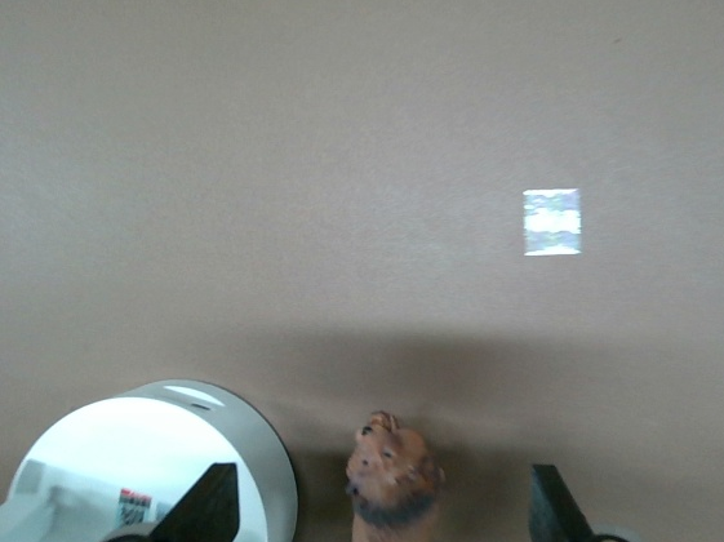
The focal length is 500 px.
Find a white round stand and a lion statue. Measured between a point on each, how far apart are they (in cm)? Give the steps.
White round stand: at (168, 474), depth ≈ 21.0 cm
Lion statue: at (390, 501), depth ≈ 16.6 cm
Difference in the image plane ≈ 9.7 cm
Depth difference = 21.0 − 16.6 = 4.4 cm
Total distance = √(difference in the image plane² + depth difference²) = √(9.7² + 4.4²) = 10.7 cm
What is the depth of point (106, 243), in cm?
24.6
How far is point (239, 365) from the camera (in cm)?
24.1
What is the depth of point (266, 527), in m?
0.21
